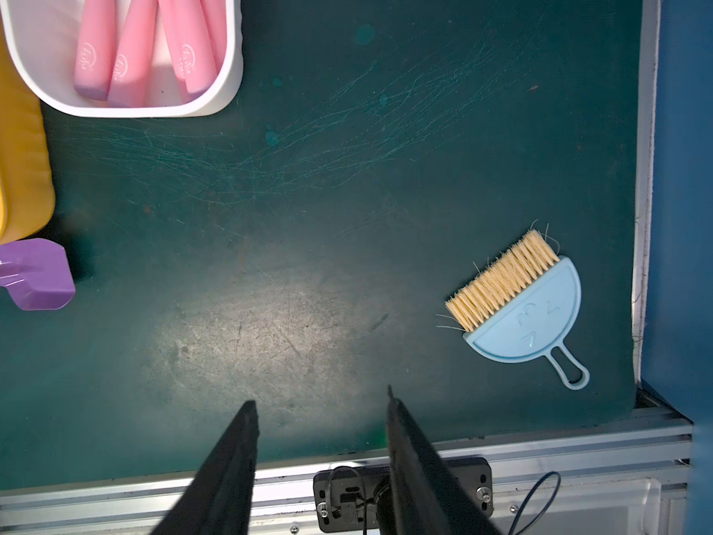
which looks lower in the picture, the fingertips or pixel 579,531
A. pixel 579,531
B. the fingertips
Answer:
A.
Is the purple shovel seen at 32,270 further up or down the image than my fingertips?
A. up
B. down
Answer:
A.
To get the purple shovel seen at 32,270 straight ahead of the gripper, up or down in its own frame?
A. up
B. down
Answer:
B.
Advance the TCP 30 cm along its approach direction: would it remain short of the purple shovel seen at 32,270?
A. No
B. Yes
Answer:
A.
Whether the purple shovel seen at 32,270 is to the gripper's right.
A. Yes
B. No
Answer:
B.
